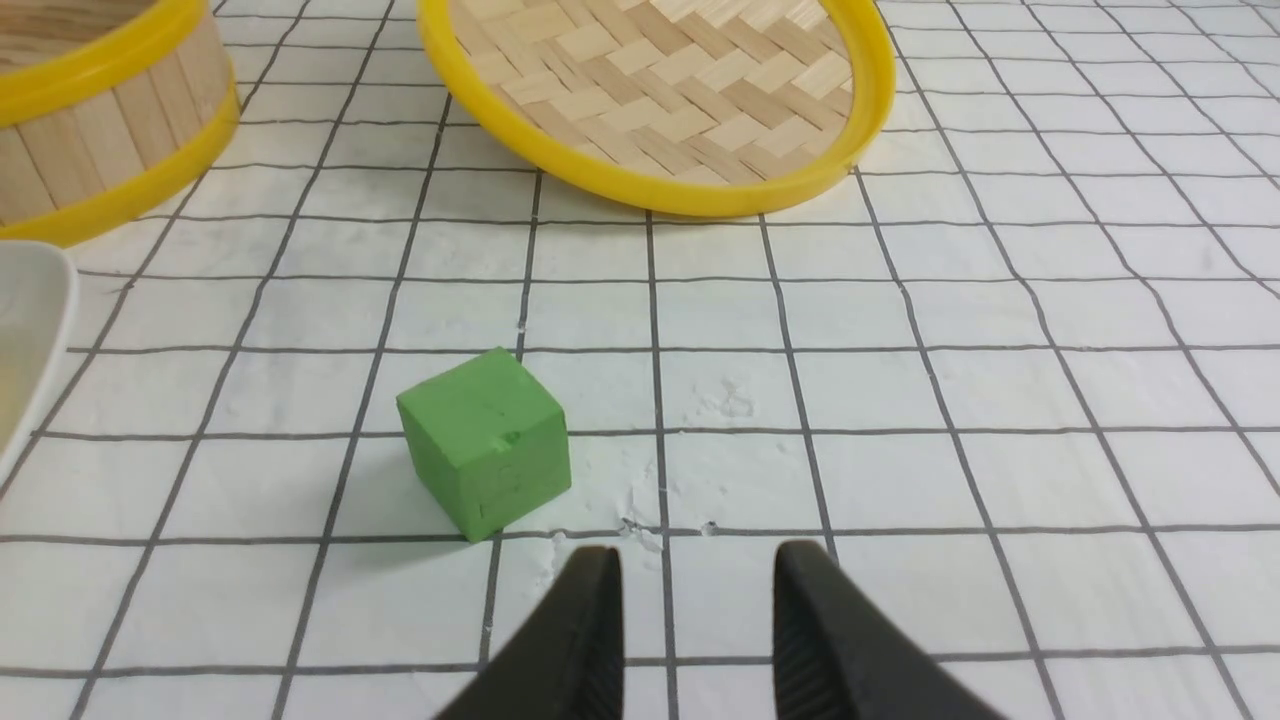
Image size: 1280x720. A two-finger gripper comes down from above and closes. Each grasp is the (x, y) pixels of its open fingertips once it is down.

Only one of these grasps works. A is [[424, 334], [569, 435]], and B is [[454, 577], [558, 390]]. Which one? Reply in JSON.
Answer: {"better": "B", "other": "finger_hits_object"}

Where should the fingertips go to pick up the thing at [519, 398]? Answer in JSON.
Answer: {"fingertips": [[363, 539], [585, 396]]}

